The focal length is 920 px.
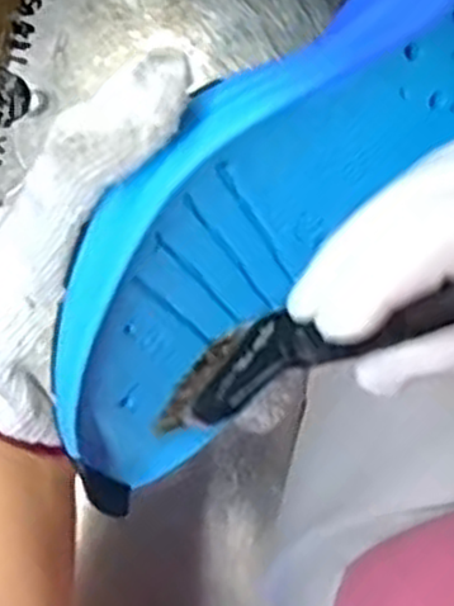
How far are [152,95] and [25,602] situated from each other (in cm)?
15.8

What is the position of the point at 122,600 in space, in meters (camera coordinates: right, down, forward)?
(-0.053, 0.150, 0.487)

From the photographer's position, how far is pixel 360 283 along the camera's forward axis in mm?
248

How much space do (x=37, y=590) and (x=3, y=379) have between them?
0.07 m

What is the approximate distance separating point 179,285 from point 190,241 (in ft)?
0.05

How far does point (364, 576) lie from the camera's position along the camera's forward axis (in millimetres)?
420

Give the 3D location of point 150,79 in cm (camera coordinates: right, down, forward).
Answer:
(-2.1, -6.0, 24.2)

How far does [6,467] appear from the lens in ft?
0.97

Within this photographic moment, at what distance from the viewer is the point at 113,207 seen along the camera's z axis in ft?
0.85

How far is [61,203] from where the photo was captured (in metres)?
0.26

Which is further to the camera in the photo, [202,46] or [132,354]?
[202,46]

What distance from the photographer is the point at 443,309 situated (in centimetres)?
24.0

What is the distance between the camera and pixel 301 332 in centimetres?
27.1

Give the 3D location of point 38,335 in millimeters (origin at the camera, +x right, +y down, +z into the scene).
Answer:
(-55, 9, 270)

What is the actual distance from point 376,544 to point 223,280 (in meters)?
0.19

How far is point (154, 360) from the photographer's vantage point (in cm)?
29.1

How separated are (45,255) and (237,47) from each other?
330mm

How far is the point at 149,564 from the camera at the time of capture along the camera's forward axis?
49.1 cm

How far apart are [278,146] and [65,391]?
9.6cm
